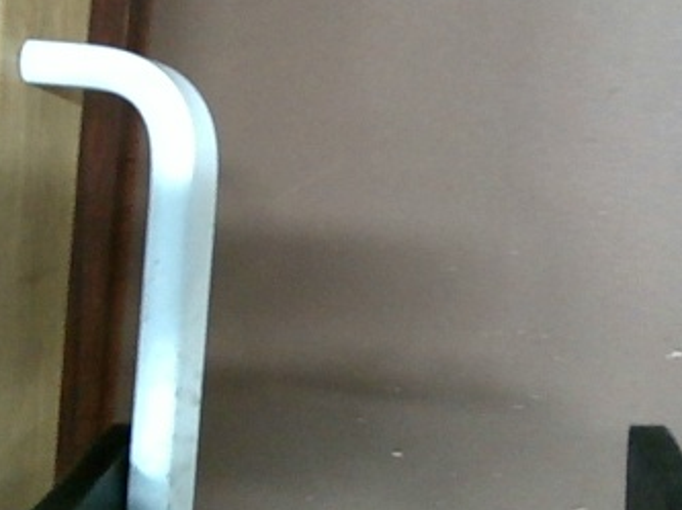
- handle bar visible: yep
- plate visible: nope
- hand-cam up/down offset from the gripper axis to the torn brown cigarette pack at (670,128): no torn brown cigarette pack visible
